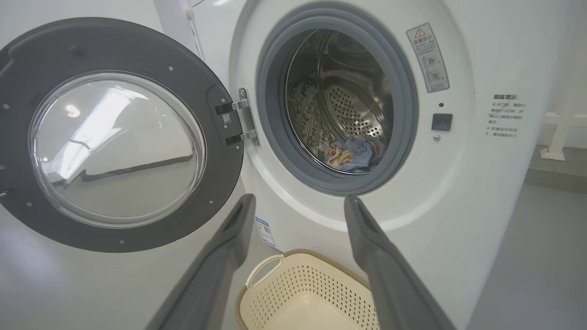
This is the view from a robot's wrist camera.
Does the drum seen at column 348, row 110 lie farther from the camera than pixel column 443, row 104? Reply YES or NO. YES
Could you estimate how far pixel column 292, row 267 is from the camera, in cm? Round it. That's 59 cm.
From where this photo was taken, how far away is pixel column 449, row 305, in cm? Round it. Somewhere near 40 cm.
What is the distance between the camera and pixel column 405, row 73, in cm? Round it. Roughly 29 cm.
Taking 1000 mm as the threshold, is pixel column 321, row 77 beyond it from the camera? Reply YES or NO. NO
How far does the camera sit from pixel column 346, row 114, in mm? Depth: 777 mm.
